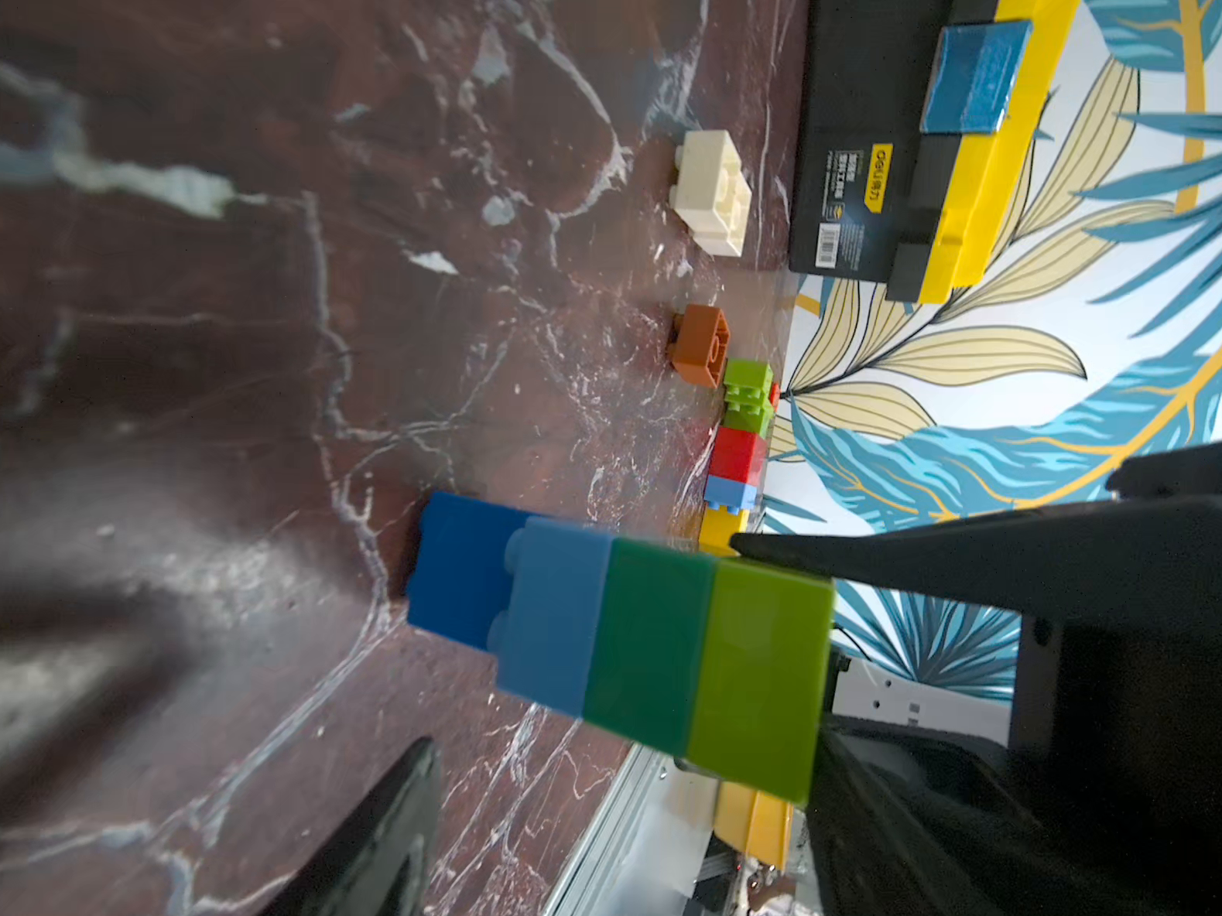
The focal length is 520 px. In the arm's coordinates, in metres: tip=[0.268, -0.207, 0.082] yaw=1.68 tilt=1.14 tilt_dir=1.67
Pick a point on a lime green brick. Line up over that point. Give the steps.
Lime green brick: at (758, 698)
Spot straight below the gripper: (349, 630)
Offset right in the image: about 0.005 m
Offset up in the image: about 0.020 m (measured in the arm's xy plane; from this camera angle, the point appears below the landing spot)
Image right, in the arm's axes = (cos(yaw), sin(yaw)) = (cos(1.68), sin(1.68)) = (-0.109, 0.994)
Image up, in the arm's axes = (-sin(yaw), cos(yaw)) = (-0.994, -0.109)
Move = offset right * image right + offset up * image up = 0.005 * (-0.109, 0.994) + 0.020 * (-0.994, -0.109) = (-0.020, 0.003) m
Target = tip + move = (0.268, -0.207) + (-0.020, 0.003) = (0.248, -0.204) m
Distance to move = sqrt((-0.020)^2 + 0.003^2) = 0.02022 m
Already lined up (within 0.02 m)? 0.02022 >= 0.02, so no
